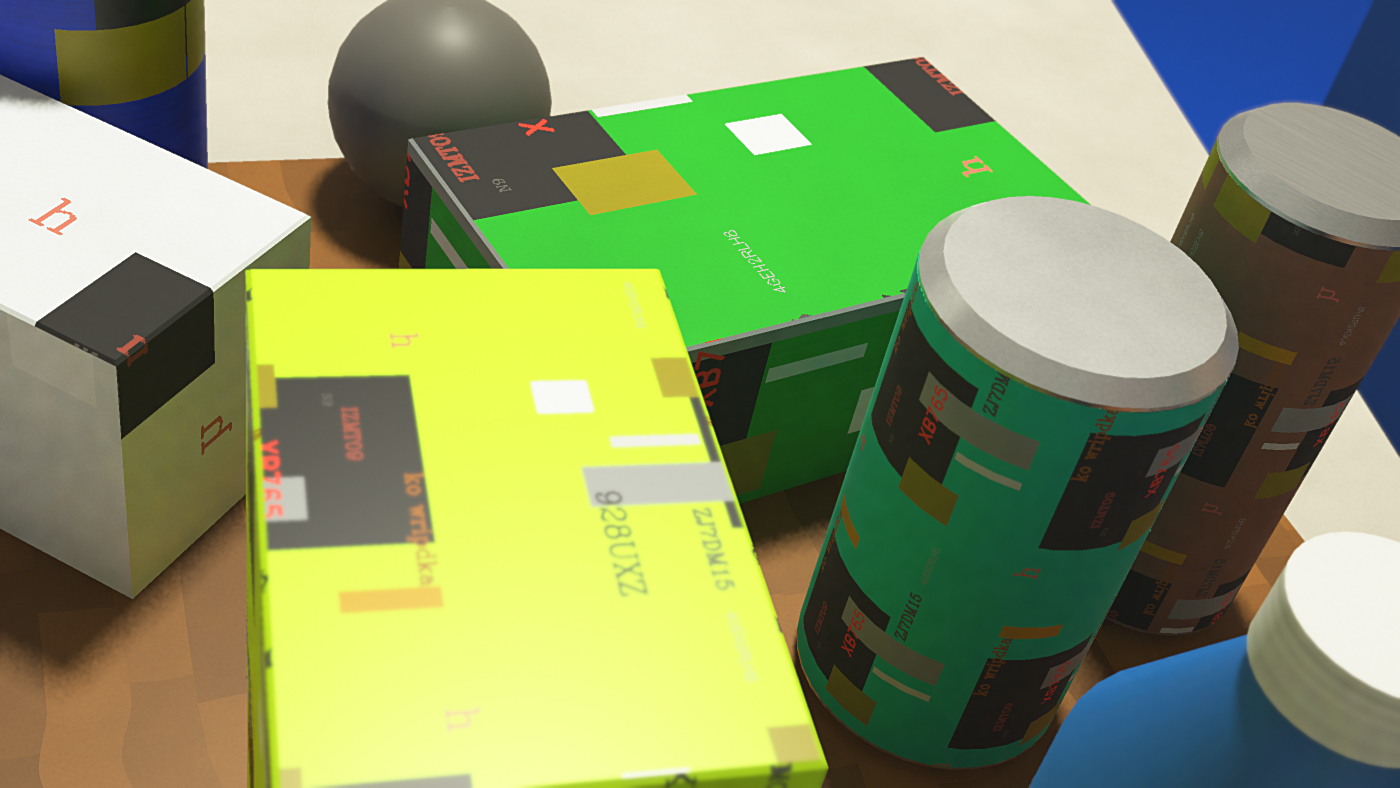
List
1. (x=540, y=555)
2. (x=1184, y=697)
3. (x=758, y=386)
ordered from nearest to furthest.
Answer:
(x=540, y=555) < (x=1184, y=697) < (x=758, y=386)

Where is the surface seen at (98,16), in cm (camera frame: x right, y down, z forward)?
(-14.3, -9.0, 39.2)

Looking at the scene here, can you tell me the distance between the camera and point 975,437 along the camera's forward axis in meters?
0.321

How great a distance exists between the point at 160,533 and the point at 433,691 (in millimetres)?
209

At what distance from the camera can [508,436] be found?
22.6 cm

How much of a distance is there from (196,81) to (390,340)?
8.80 inches

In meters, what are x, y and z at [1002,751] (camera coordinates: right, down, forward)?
(0.070, 0.083, 0.381)

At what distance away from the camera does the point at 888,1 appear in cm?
67.7

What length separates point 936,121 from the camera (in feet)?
1.585

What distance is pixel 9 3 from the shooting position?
0.388 meters

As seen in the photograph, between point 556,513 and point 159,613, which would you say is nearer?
point 556,513

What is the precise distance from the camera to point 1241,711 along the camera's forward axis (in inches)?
8.93

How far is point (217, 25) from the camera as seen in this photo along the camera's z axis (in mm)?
573

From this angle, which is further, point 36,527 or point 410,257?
point 410,257

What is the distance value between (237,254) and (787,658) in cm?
20.7

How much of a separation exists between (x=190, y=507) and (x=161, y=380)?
0.046 meters

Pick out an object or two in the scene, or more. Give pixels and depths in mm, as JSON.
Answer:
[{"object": "ball", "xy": [428, 82], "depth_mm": 465}]

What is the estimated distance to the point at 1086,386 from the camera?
1.007 ft
